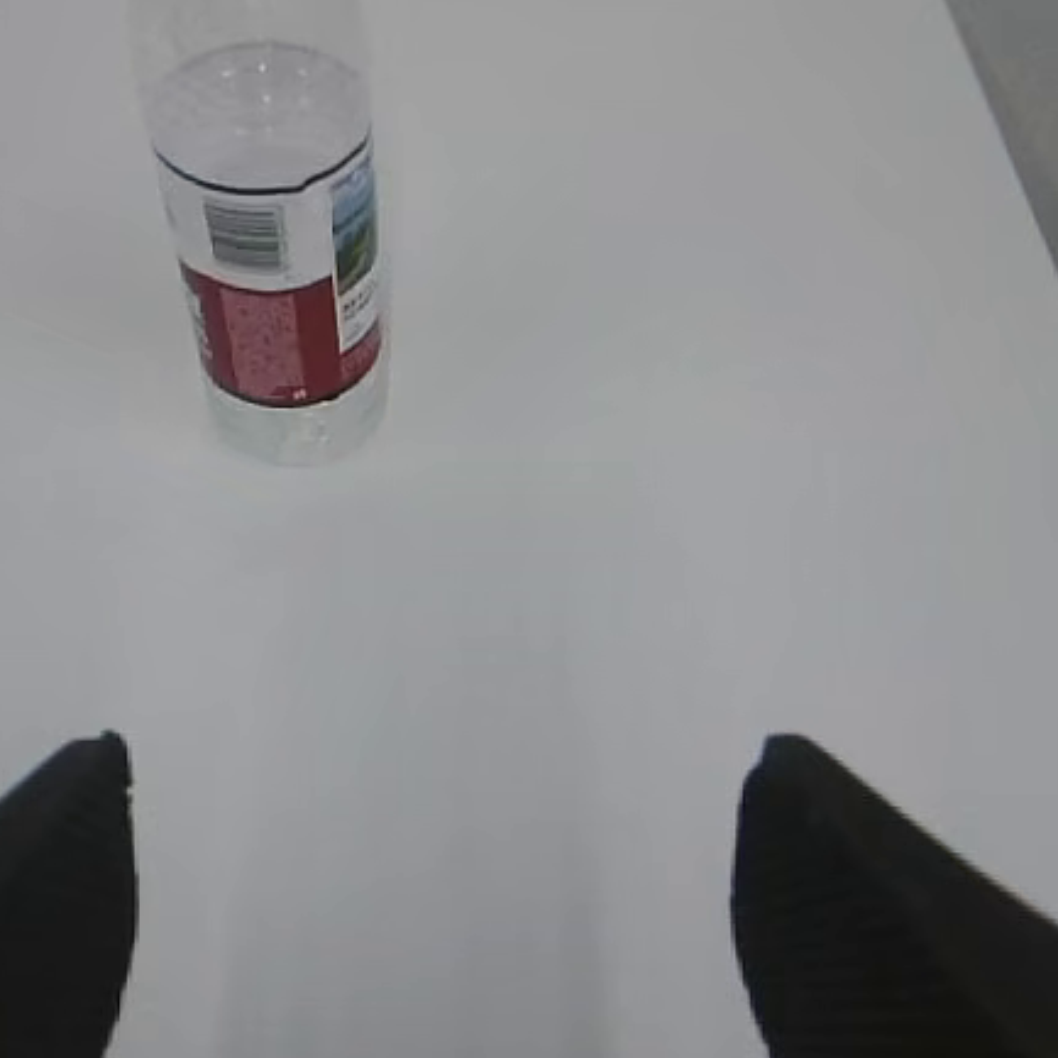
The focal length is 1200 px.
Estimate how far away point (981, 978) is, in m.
0.079
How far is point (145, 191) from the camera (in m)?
0.475
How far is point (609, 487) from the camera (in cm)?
40.2
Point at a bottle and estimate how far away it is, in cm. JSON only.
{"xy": [255, 108], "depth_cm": 29.9}
